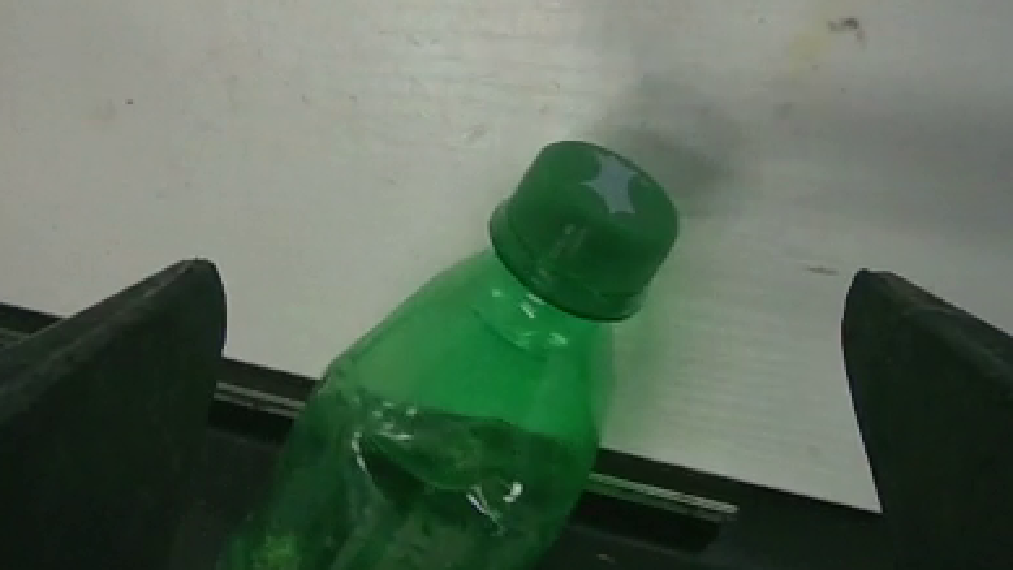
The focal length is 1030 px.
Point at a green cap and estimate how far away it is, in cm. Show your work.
Position in the image: (587, 227)
Endpoints: (521, 181), (650, 278)
Apparent size = √((650 - 521)² + (278 - 181)²) = 161 px
Actual size ≈ 2.9 cm
Depth = focal length · actual size / apparent size = 1030 · 2.9 / 161 = 18.6 cm
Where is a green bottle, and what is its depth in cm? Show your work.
Position in the image: (436, 461)
Endpoints: (326, 372), (566, 520)
Apparent size = √((566 - 326)² + (520 - 372)²) = 282 px
Actual size ≈ 5.5 cm
Depth = focal length · actual size / apparent size = 1030 · 5.5 / 282 = 20.1 cm
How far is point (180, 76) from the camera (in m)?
0.251
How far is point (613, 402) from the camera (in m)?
0.237
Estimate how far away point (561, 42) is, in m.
0.211
